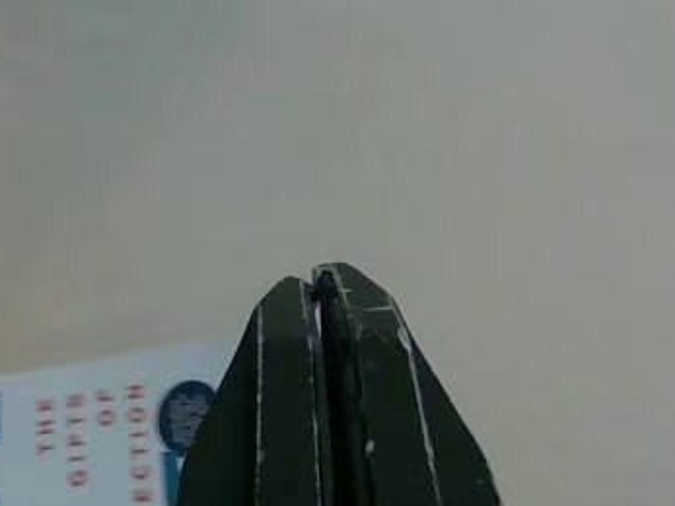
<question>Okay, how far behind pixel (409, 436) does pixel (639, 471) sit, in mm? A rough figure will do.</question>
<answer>322</answer>
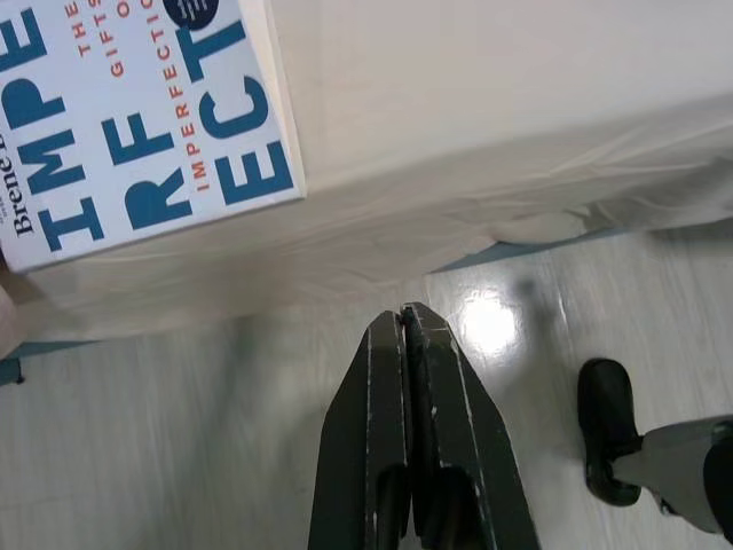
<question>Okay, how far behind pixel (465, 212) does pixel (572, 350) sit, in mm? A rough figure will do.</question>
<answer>370</answer>
